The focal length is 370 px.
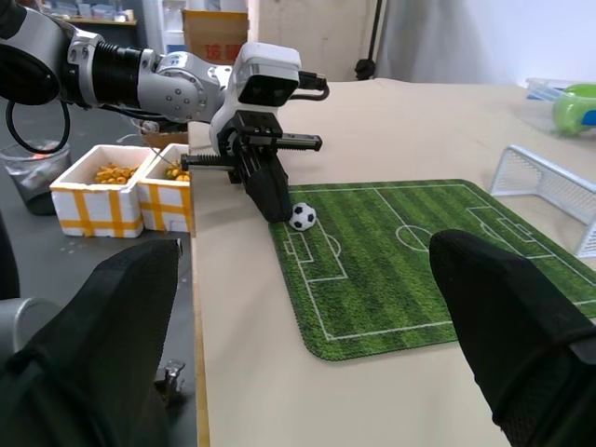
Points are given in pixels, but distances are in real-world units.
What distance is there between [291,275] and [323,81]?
0.21 metres

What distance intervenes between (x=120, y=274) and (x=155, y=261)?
14mm

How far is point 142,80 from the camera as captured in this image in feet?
1.14

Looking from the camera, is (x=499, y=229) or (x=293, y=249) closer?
(x=293, y=249)

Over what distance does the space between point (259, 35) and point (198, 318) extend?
1.21 m

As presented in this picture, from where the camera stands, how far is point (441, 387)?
0.18 meters

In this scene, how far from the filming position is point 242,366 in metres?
0.19

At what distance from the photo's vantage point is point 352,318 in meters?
0.22

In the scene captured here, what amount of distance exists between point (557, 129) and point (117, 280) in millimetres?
722

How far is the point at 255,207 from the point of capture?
32.5cm

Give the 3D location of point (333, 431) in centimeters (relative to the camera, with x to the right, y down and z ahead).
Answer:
(1.8, 9.4, 16.4)

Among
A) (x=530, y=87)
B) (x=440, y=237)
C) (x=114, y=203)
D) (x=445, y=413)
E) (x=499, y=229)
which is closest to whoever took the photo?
(x=440, y=237)

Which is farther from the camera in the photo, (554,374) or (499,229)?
(499,229)

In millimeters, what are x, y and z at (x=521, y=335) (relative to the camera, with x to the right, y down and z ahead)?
(41, 20, 65)

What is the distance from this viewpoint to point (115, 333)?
0.214 feet

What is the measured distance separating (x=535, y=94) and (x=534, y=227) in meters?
0.42

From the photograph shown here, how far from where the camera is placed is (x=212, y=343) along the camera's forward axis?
202 millimetres

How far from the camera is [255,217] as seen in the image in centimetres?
31.2

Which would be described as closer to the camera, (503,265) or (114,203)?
(503,265)

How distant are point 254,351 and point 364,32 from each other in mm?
1338

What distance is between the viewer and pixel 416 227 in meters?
0.31

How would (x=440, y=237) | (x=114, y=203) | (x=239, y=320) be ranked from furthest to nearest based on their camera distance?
(x=114, y=203), (x=239, y=320), (x=440, y=237)

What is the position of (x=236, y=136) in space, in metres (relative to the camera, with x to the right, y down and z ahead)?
(-0.050, -0.075, 0.320)
